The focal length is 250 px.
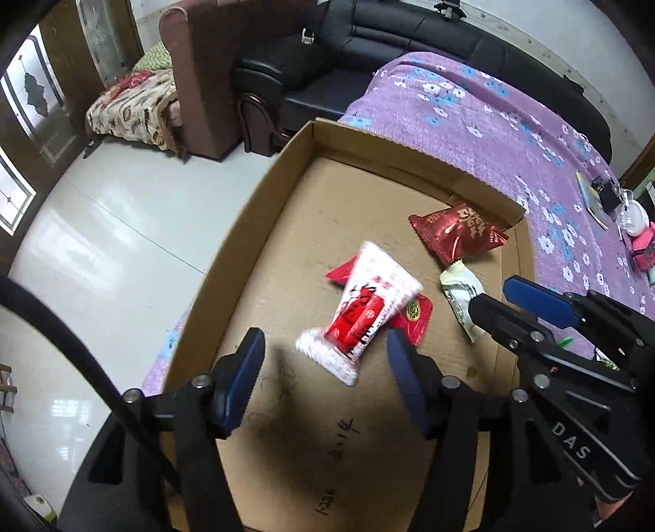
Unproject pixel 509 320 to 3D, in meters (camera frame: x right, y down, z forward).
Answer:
(0.090, 0.025, 0.097)

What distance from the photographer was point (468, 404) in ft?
0.20

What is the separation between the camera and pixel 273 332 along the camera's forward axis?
0.14 meters

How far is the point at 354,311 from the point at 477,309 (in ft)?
0.23

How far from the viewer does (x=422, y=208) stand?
191mm

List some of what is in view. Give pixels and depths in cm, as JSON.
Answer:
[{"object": "flat red packet", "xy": [413, 315], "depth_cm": 14.5}, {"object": "white-and-red packet", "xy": [360, 315], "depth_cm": 12.4}, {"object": "shallow cardboard tray", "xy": [245, 228], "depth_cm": 14.0}]

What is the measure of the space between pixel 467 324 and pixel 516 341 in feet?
0.19

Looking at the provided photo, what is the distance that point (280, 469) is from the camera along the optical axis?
4.40 inches

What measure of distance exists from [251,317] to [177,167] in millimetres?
1465

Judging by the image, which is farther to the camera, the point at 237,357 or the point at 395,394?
the point at 395,394

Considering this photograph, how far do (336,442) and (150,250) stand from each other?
1.23 metres

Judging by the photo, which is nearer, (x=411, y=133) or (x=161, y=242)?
(x=411, y=133)

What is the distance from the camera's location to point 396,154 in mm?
176

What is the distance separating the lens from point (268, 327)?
14.5 cm

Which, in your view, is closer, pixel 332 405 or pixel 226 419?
pixel 226 419

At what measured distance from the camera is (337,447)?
120mm

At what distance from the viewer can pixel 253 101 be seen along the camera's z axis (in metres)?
0.92

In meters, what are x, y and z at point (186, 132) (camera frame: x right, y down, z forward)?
(-0.727, -0.718, 1.027)
